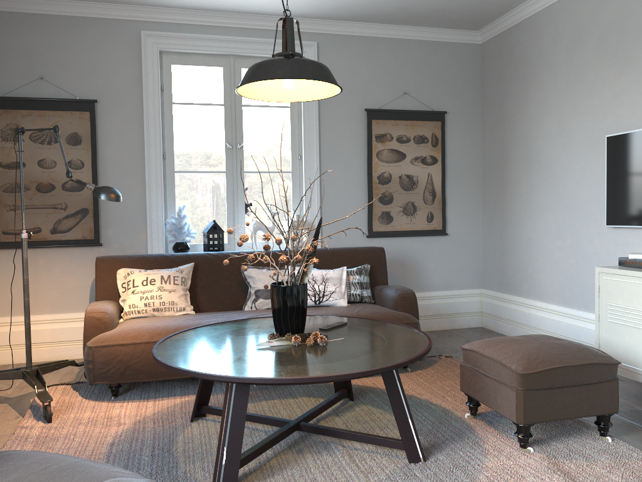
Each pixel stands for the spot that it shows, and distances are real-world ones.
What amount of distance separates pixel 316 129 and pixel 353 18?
98 cm

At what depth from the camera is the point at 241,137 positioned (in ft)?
15.4

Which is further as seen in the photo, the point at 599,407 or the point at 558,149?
the point at 558,149

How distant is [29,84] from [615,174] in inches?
167

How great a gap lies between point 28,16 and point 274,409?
136 inches

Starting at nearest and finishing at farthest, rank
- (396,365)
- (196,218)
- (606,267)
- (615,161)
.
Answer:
(396,365)
(606,267)
(615,161)
(196,218)

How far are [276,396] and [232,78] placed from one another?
8.78ft

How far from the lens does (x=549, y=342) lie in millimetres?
2687

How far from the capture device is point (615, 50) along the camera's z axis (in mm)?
3643

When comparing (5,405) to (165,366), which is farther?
(5,405)

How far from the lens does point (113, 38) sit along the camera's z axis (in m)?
4.37

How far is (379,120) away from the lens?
16.1ft

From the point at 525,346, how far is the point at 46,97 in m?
3.81

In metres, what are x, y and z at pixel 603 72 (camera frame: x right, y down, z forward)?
(1.91, -1.11, 3.75)

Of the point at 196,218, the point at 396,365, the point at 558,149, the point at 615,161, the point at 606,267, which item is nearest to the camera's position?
the point at 396,365

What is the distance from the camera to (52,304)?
170 inches

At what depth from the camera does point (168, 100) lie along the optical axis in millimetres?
4527

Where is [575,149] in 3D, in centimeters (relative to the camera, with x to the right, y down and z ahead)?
(185, -64, 403)

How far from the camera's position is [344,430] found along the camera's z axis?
2.56m

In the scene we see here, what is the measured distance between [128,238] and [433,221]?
2655 mm

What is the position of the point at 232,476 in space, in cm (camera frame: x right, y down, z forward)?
(-34, 92, 214)

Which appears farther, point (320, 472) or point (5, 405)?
point (5, 405)

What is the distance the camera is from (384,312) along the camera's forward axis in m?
3.70
